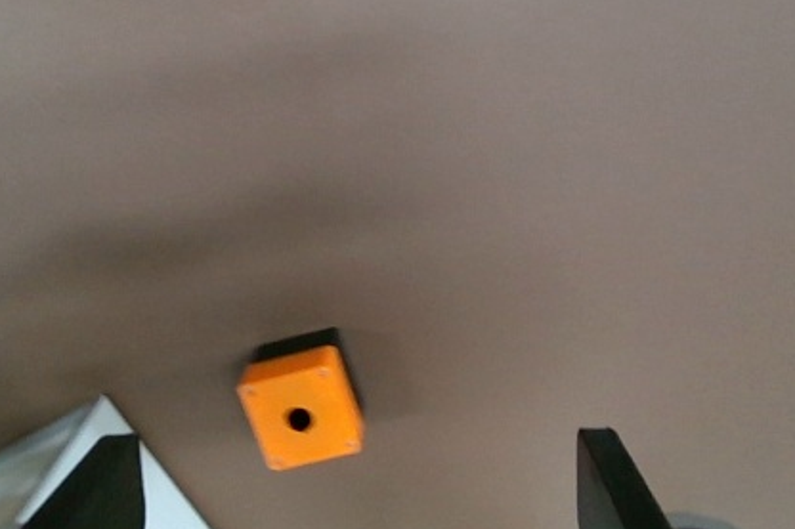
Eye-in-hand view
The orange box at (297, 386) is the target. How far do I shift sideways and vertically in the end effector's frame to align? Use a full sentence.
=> The gripper should go 7.0 centimetres to the left and 14.5 centimetres down.
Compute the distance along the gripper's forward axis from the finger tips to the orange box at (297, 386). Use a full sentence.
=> The approach-axis offset between the TCP and the orange box is 37.9 centimetres.
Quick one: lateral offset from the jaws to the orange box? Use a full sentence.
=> The side offset from the fingertips to the orange box works out to 7.0 centimetres to the left.
